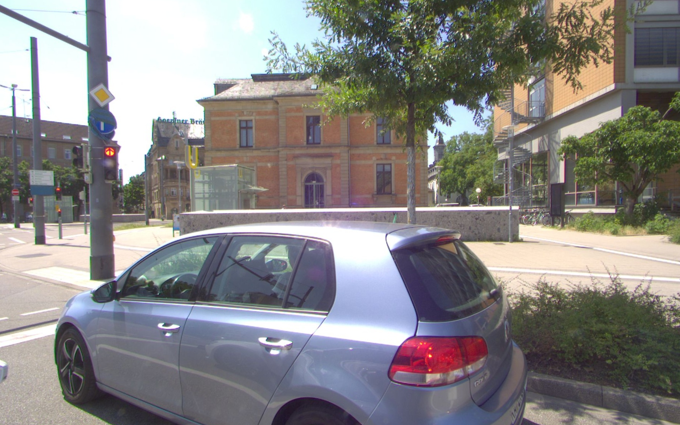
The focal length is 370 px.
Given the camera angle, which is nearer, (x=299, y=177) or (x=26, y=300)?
(x=26, y=300)

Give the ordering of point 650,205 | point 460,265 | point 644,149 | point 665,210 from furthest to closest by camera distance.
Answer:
1. point 650,205
2. point 665,210
3. point 644,149
4. point 460,265

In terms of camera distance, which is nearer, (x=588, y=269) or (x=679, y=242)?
(x=588, y=269)

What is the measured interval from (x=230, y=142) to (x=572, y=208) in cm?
2748

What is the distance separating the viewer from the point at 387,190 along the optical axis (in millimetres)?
38402

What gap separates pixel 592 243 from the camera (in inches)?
570

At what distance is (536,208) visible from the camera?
29.8 meters

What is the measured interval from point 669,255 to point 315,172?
83.0ft

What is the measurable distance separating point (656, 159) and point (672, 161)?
591mm

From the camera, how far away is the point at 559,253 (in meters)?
11.2

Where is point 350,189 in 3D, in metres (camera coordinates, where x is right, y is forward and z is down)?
(0.88, 33.30, -1.96)

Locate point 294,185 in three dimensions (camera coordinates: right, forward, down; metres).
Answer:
(-3.97, 32.86, -2.26)

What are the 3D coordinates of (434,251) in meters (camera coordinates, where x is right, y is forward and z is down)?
(0.53, 2.09, 0.21)

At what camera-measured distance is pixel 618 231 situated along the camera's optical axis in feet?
57.7

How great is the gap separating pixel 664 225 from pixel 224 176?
23.6 meters

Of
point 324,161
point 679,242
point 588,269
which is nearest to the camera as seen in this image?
point 588,269

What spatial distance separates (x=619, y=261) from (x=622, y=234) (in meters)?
9.15

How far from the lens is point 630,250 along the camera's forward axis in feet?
40.4

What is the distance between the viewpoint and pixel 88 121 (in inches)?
350

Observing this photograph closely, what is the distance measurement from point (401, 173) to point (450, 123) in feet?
91.6

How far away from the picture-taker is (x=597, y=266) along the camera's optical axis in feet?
28.7

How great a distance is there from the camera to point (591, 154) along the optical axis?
20081 millimetres

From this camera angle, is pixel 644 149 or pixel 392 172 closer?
pixel 644 149
